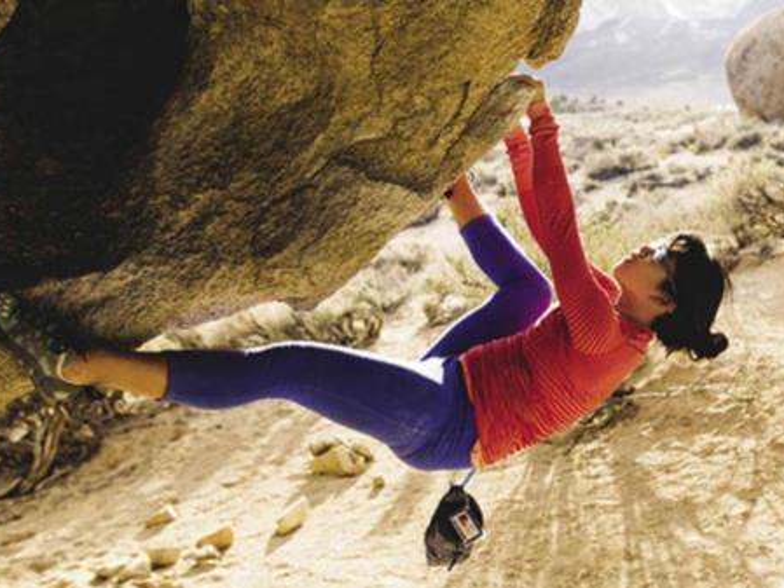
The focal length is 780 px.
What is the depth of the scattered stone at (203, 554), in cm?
434.4
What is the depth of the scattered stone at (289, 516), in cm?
468.8
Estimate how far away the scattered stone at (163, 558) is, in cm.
425.8
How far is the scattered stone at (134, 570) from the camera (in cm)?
411.3
